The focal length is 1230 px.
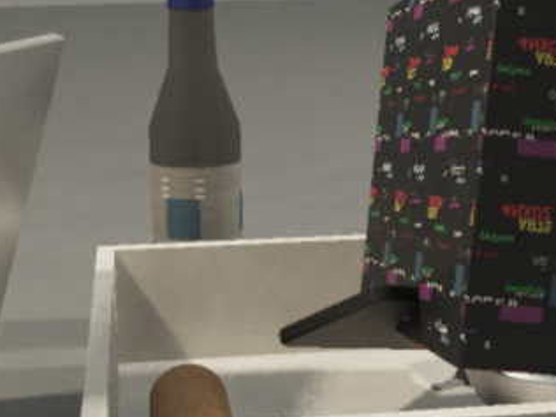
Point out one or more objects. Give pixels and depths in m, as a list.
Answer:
- box (504, 159): 0.514 m
- bottle (194, 131): 0.774 m

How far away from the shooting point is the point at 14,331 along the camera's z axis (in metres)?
0.83

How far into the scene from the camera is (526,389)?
1.965 feet

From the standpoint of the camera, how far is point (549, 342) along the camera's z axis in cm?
52.0

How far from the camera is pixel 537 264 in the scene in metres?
0.52

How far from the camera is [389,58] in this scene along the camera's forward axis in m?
0.70

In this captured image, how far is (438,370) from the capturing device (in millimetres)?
732
